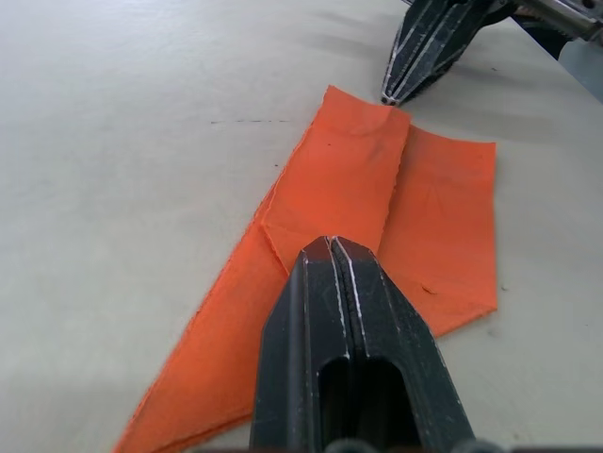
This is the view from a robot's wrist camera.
Calculate the distance from the orange paper at (x=415, y=198) to point (x=253, y=95). Answer: approx. 79mm
What depth would a depth sensor at the camera report for the orange paper at (x=415, y=198)? Answer: approx. 125mm
Is point (x=351, y=107) less than 80mm out from the lens? Yes or no? Answer: no
